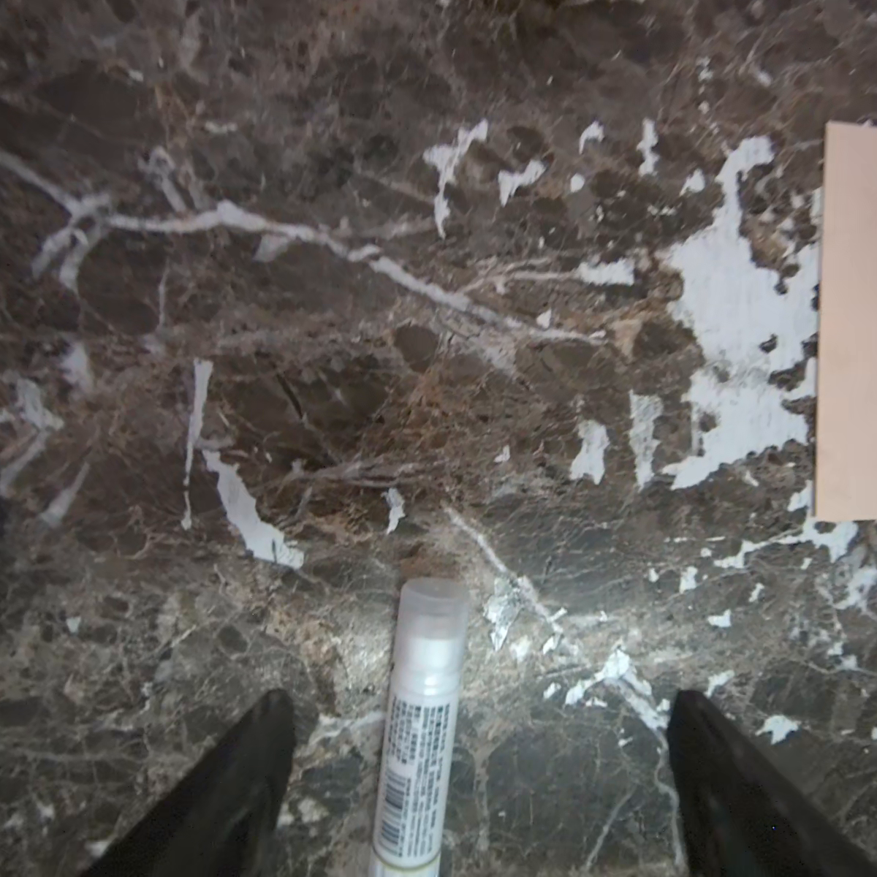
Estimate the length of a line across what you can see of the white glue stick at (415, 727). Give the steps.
Actual size ≈ 2.4 cm
Opposite edges: (384, 724), (455, 731)
Apparent size = √((455 − 384)² + (731 − 724)²) = 71 px
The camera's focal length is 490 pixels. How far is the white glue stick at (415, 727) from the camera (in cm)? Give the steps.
Depth = focal length × actual size / apparent size = 490 × 2.4 / 71 = 16.6 cm
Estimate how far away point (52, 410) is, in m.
0.164
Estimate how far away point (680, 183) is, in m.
0.201
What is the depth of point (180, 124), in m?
0.168
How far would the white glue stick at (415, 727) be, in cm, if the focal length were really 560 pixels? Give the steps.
Depth = focal length × actual size / apparent size = 560 × 2.4 / 71 = 18.9 cm
